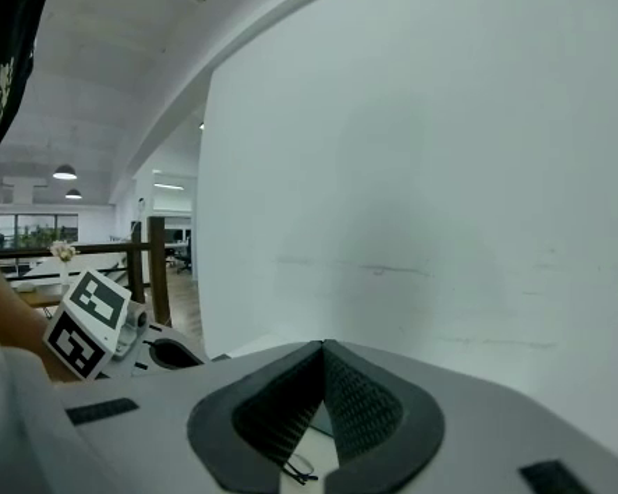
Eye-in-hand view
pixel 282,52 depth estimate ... 66.1 centimeters
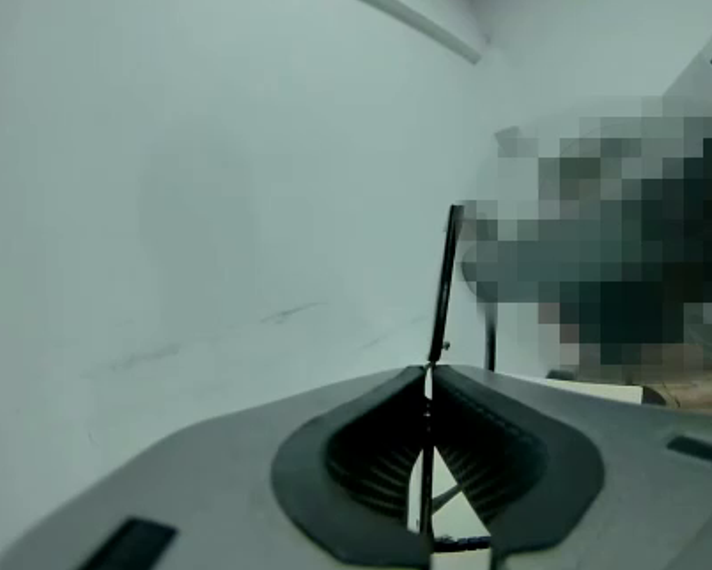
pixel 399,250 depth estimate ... 80.2 centimeters
